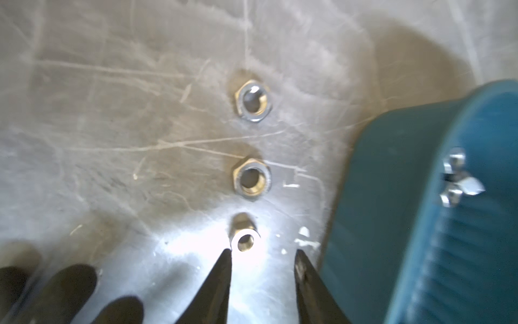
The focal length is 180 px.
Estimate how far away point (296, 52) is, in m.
0.121
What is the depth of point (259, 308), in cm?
14.3
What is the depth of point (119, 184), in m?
0.102
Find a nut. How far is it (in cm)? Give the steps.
Position in the image: (252, 97)
Opposite edges: (239, 115), (267, 88)
Size in pixels = √((267 - 239)² + (115 - 88)²) = 39 px
Physical size ≈ 2.4 cm
Depth = focal length × physical size / size in pixels = 180 × 2.4 / 39 = 11.1 cm
